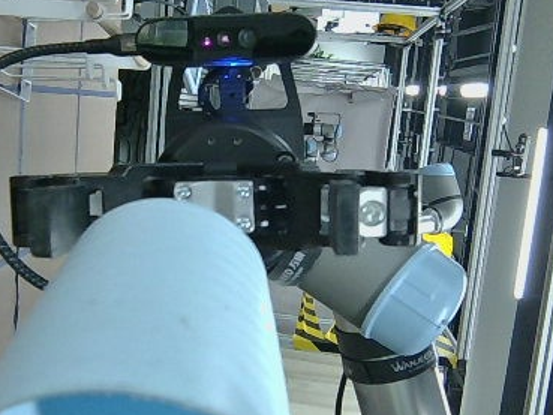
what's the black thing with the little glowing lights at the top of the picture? a camera or sensor bar
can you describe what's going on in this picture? a robot arm with a black gripper and a camera mounted on it fills the middle of the view, with a big pale cylinder right up close in front of it. behind it there's a workshop or lab type space with metal frames, wire racks and bright strip lights.
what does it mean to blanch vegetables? boil briefly, then chill in ice water
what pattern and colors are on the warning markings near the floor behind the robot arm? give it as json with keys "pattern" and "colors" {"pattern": "stripes", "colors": ["yellow", "black"]}
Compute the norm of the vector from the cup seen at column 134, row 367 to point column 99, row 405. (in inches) Roughly 2.8 inches in a straight line.
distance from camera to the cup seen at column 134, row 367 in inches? The cup seen at column 134, row 367 sits about 4.7 inches away.
